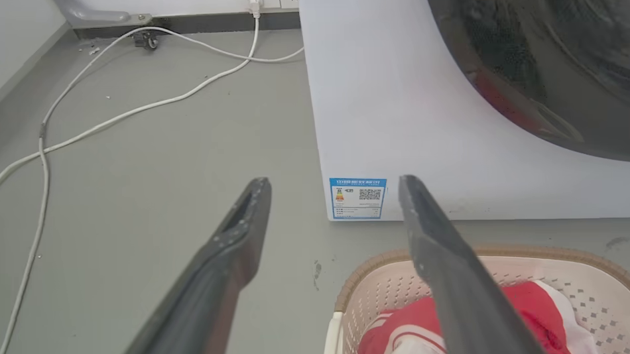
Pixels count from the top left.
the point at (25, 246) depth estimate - 59.8 cm
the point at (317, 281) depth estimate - 48.4 cm
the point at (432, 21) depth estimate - 21.4 cm
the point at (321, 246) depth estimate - 51.5 cm
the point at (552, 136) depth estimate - 25.7 cm
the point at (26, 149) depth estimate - 74.5 cm
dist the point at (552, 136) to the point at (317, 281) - 35.3 cm
